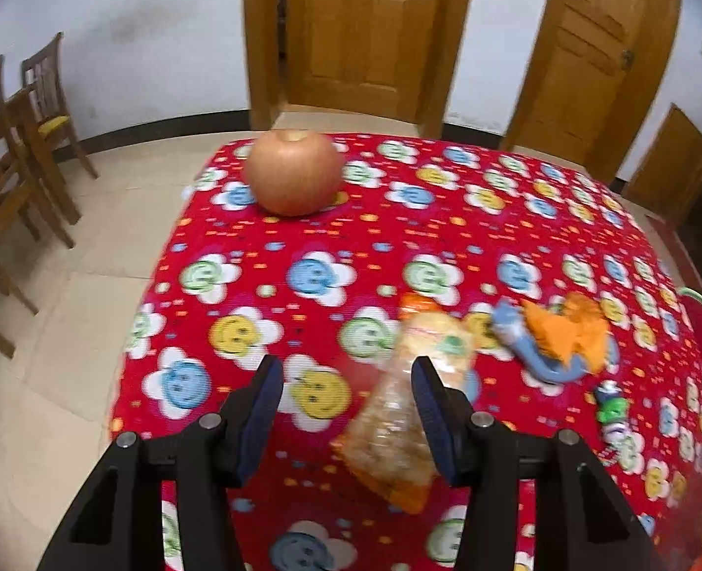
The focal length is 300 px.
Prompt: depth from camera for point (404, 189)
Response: 25.0 centimetres

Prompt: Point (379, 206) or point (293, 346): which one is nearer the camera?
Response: point (293, 346)

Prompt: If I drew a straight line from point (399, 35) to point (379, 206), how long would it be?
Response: 150.5 centimetres

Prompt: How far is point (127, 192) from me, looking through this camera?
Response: 109.8 centimetres

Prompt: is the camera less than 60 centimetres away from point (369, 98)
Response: no

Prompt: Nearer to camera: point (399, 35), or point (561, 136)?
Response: point (399, 35)

